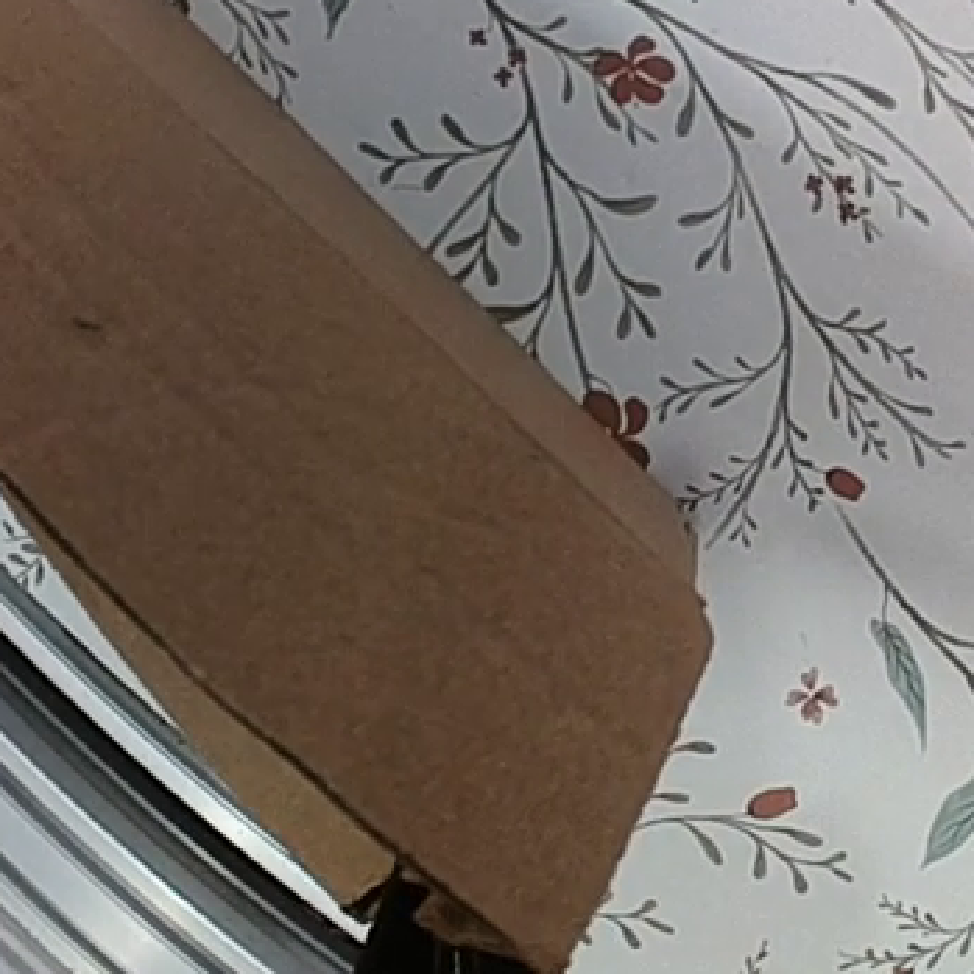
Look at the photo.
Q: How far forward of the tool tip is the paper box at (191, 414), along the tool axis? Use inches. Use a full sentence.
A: The paper box at (191, 414) lies ahead of the gripper tips, along the gripper axis, by 0.5 in.
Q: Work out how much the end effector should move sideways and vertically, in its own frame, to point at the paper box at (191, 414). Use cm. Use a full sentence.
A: The sideways and vertical offset from the gripper's axis to the paper box at (191, 414) is 2.4 cm left and 4.8 cm up.
